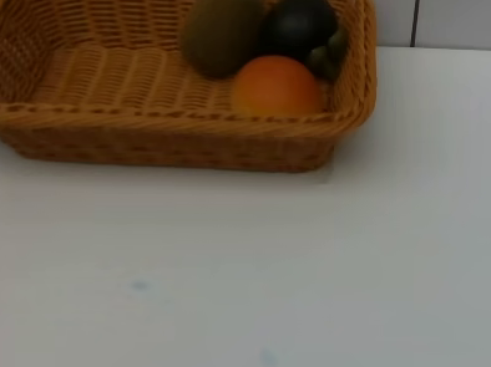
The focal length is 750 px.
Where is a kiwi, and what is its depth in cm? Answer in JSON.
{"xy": [218, 36], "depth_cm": 65.5}
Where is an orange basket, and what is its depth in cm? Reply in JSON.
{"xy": [72, 69], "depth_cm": 70.0}
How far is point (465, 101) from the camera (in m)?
0.678
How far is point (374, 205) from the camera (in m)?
0.584
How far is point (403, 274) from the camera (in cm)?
53.5
